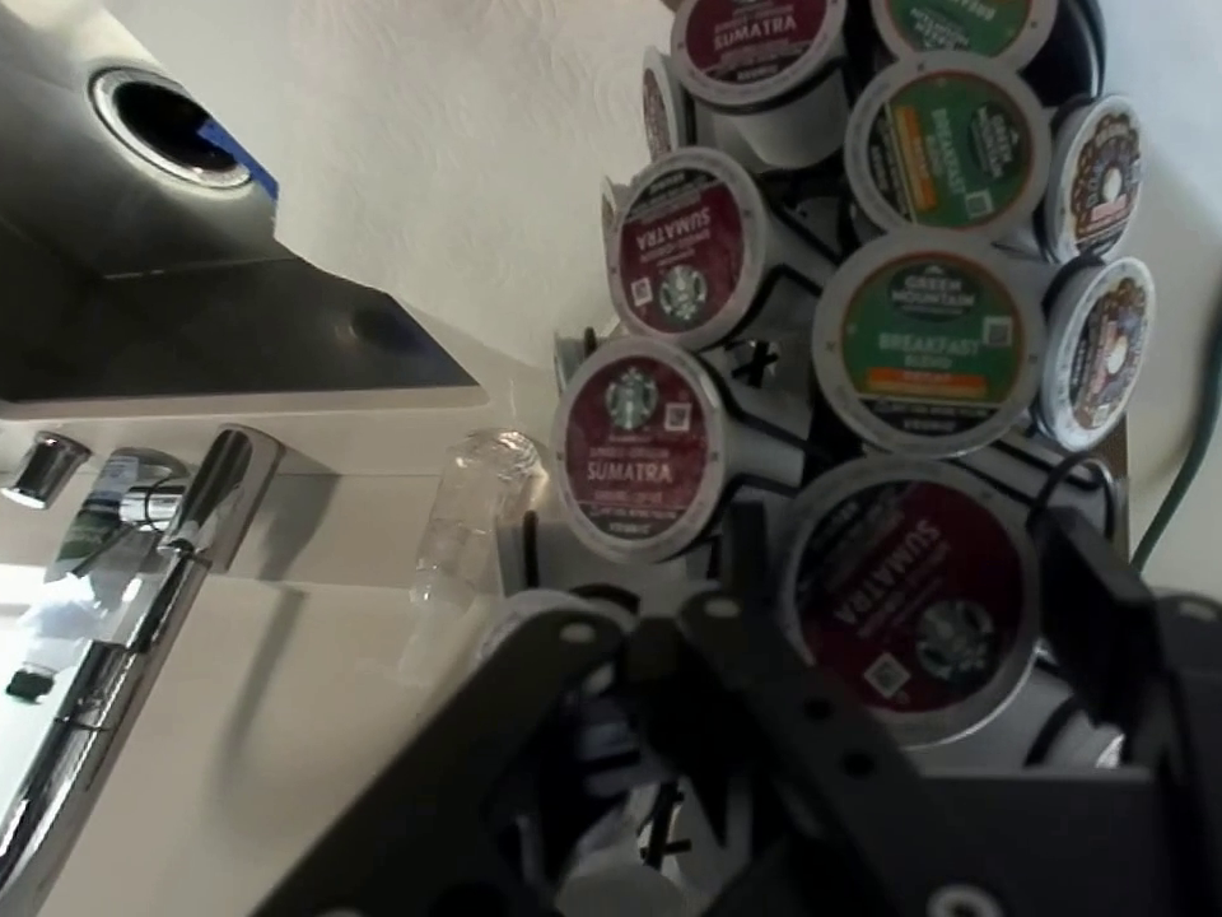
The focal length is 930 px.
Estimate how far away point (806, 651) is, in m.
0.165
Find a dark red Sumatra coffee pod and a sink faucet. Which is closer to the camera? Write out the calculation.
Dark red Sumatra coffee pod: at (912, 592), depth ≈ 16.6 cm
Sink faucet: at (122, 688), depth ≈ 52.8 cm
Depths: 16.6 < 52.8
Closer to the camera: dark red Sumatra coffee pod
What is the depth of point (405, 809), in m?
0.087
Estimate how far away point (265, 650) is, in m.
0.811
